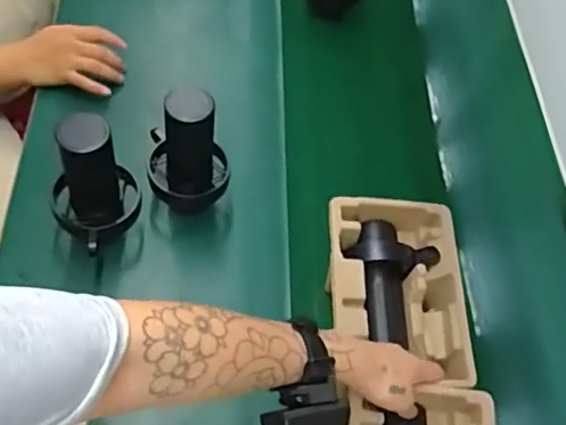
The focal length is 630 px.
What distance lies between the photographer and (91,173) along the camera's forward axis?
763 mm

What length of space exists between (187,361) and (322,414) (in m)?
0.132

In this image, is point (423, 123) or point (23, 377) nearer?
point (23, 377)

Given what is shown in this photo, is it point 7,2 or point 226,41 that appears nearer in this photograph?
point 7,2

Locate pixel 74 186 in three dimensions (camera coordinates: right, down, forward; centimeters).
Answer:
(-24.5, -3.0, 75.7)

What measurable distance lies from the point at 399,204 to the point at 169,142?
295 mm

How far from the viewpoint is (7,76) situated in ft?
2.859

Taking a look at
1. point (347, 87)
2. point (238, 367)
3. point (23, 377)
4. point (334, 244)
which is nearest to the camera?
point (23, 377)

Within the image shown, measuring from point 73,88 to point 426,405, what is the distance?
631 millimetres

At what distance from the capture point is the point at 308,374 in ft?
1.599

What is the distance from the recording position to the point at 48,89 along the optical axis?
2.965 feet

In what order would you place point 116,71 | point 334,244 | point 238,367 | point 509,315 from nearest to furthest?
point 238,367 → point 334,244 → point 116,71 → point 509,315

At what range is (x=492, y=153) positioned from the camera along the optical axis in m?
1.655

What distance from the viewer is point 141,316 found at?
0.397m

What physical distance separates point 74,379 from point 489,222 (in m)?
1.467

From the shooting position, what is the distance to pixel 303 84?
1.194 metres

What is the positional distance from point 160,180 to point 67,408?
0.467 metres

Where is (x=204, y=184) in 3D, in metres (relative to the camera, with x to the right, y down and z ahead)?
(-0.096, -0.034, 0.785)

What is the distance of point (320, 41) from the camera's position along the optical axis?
3.754 feet

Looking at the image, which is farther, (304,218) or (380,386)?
(304,218)

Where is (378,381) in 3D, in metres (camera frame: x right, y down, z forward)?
(0.084, 0.147, 0.540)

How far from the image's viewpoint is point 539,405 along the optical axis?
4.878ft

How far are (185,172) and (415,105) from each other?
0.888 m
